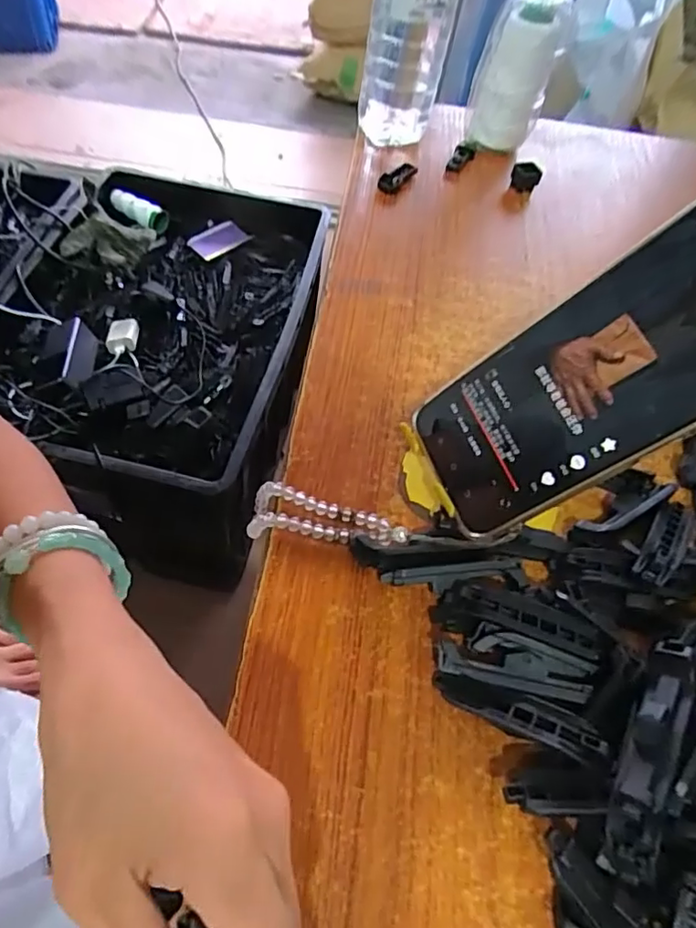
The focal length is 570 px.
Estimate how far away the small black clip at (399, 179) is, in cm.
50.7
